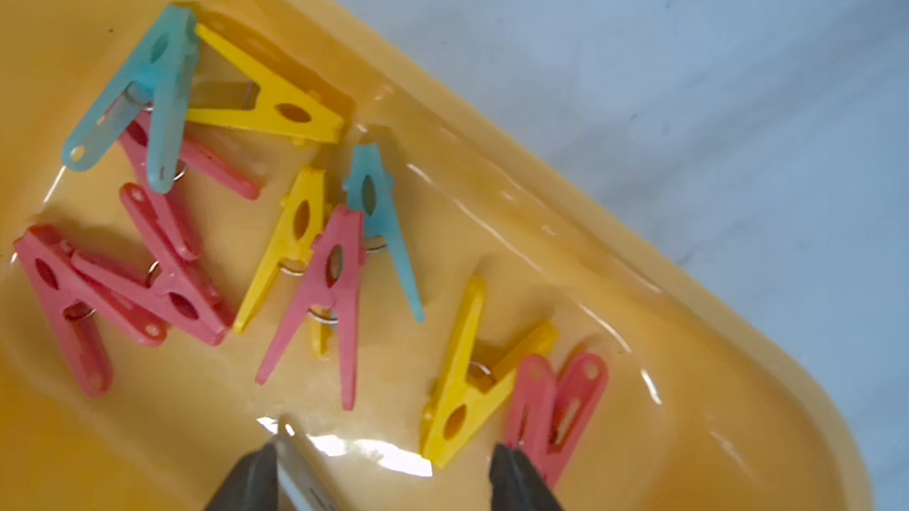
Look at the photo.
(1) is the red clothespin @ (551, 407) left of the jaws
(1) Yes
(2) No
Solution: 2
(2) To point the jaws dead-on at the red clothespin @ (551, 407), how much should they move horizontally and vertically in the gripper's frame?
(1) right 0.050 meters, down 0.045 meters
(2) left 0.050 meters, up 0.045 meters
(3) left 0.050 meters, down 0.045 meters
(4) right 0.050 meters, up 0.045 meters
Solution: 1
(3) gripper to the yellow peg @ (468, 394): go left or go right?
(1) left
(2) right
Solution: 2
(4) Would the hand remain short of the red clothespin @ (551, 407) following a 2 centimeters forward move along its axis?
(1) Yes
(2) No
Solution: 1
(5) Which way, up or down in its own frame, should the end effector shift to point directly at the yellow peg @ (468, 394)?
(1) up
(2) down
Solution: 2
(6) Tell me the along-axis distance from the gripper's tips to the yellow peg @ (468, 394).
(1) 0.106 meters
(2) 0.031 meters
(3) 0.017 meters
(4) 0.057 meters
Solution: 4
